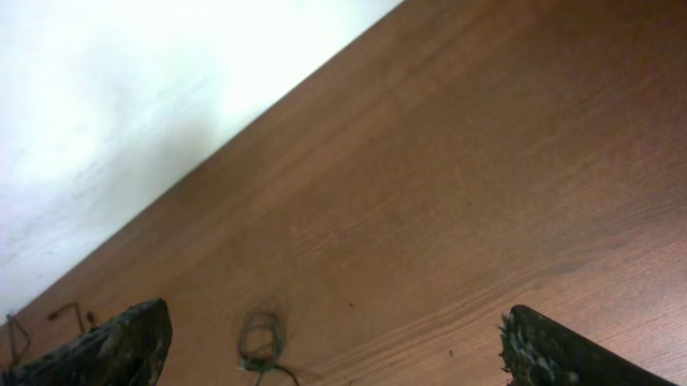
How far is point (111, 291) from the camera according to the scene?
0.651 metres

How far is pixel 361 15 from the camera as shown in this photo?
502mm

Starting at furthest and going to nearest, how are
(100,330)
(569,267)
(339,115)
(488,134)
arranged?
(339,115) → (488,134) → (569,267) → (100,330)

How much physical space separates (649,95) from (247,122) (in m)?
0.539

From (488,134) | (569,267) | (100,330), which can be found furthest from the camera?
(488,134)

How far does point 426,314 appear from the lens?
434mm

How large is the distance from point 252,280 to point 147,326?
474 mm

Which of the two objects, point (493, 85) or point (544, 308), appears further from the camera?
point (493, 85)

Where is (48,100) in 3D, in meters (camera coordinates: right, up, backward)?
(-0.325, 0.103, -0.385)

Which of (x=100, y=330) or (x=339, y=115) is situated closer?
(x=100, y=330)

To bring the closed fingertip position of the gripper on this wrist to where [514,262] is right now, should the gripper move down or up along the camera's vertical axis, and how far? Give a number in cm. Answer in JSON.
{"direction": "down", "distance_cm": 4.7}

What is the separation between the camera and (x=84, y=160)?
0.483 m

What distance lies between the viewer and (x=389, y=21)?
1.704ft

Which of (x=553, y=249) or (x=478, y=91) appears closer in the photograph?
(x=553, y=249)

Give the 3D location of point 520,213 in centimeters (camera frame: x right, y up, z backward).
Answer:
(21.4, -2.6, -41.2)

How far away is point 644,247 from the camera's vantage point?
363 millimetres

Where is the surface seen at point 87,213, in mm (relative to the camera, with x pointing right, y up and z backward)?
(-428, -37, -584)

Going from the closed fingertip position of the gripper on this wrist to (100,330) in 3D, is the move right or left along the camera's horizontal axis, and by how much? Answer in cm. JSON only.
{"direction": "left", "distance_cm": 5.0}

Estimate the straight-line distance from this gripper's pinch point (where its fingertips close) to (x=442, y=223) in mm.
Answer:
373

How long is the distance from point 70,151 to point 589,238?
0.649 m

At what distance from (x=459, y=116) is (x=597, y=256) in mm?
226

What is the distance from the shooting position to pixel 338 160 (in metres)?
0.515

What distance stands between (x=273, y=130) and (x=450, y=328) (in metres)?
0.389

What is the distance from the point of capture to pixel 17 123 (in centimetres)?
39.0

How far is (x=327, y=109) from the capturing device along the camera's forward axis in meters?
0.536

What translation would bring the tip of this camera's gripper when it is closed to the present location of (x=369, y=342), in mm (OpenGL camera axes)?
(39, -162, -360)

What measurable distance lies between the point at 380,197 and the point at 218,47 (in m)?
0.285
